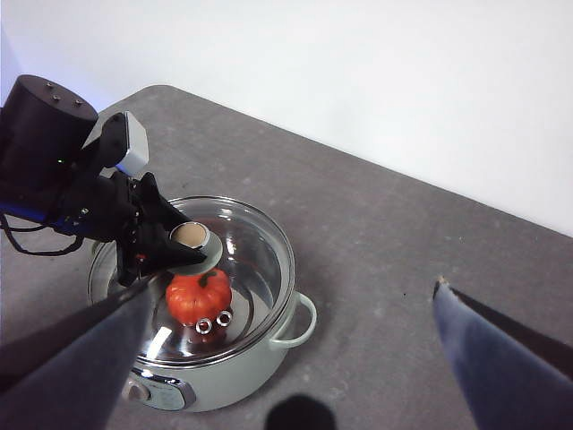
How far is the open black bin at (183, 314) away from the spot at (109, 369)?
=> There isn't an open black bin in this view.
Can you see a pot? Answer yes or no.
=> yes
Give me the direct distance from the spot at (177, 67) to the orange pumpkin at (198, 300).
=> The 3D distance between the spot at (177, 67) and the orange pumpkin at (198, 300) comes to 71.5 centimeters.
